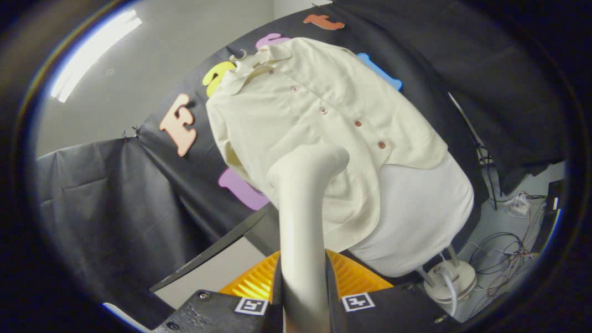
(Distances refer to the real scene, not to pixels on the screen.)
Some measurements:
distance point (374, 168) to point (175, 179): 89.1 cm.
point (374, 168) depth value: 33.1 cm.
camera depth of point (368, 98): 35.8 cm.
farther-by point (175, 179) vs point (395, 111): 43.7 cm.
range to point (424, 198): 29.1 cm.
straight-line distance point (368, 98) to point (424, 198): 27.4 cm.
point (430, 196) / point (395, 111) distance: 21.9 cm.
